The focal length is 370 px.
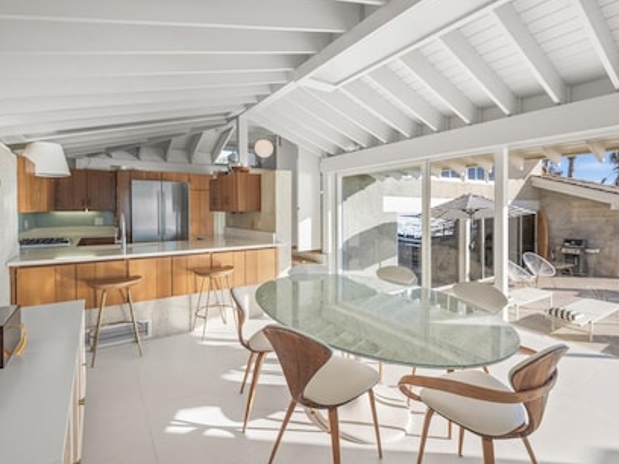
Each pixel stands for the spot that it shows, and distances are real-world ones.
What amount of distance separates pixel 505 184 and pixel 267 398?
123 inches

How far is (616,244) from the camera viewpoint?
122 inches

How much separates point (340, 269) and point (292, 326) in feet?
14.7

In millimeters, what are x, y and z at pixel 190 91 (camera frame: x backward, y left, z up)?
(-4106, 1274, 1555)

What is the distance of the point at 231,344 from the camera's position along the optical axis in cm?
402

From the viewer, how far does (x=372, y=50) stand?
2729 mm

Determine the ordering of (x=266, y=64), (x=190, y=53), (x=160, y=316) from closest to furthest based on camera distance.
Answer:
1. (x=190, y=53)
2. (x=266, y=64)
3. (x=160, y=316)

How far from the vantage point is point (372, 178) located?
6186 millimetres

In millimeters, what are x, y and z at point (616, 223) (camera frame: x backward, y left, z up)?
(-3103, -2802, 80)

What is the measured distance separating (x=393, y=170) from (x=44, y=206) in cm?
539

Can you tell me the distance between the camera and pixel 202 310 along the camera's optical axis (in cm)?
474

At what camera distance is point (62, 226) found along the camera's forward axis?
7.25 meters

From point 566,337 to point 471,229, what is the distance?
61.5 inches

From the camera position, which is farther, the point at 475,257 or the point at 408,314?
the point at 475,257

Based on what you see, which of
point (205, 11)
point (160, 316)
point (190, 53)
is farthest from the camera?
point (160, 316)

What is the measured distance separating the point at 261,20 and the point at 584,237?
353 cm

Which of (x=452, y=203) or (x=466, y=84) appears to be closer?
(x=466, y=84)

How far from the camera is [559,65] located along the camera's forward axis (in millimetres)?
2961

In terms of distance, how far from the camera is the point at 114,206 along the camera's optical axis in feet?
23.4

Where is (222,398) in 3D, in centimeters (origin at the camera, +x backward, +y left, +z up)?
(-296, 63, -124)

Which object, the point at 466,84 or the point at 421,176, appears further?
the point at 421,176

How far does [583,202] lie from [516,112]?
3.65ft

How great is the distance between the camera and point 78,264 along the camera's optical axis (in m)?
3.86
